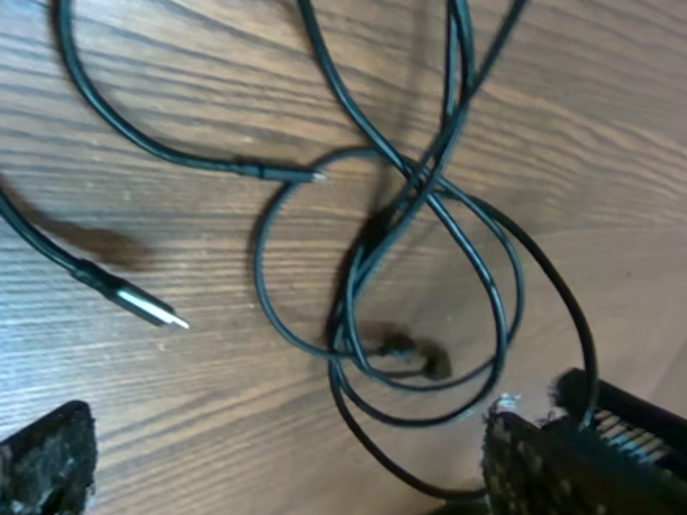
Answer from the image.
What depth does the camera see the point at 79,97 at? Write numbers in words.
One hundred forty-four millimetres

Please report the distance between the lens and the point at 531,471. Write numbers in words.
Eighty-one millimetres

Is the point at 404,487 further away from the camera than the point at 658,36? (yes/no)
Yes

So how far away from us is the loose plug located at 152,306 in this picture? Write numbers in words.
One hundred eighty-nine millimetres

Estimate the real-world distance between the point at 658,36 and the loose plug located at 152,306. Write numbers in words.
Three hundred forty-four millimetres

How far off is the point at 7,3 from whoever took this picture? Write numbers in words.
One hundred twenty-four millimetres

